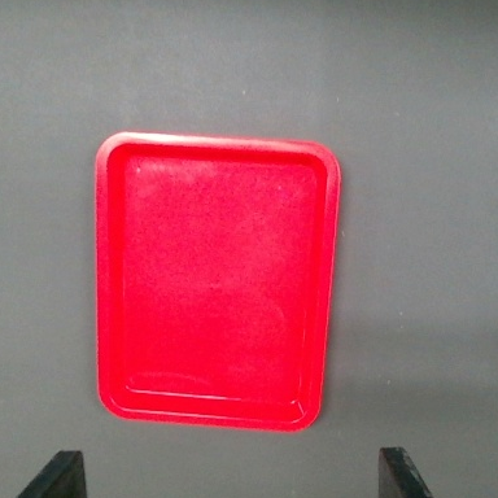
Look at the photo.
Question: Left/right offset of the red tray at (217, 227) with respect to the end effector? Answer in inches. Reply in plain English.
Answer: For the fingers to line up with the red tray at (217, 227), the hand should shift 1.8 in left.

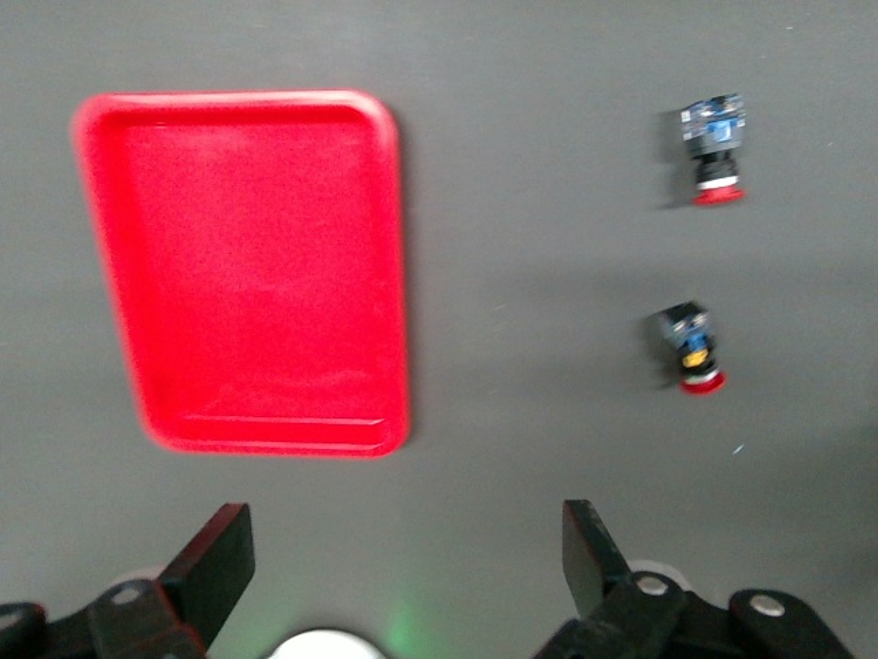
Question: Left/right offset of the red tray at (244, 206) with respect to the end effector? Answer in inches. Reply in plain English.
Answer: For the fingers to line up with the red tray at (244, 206), the hand should shift 6.6 in left.

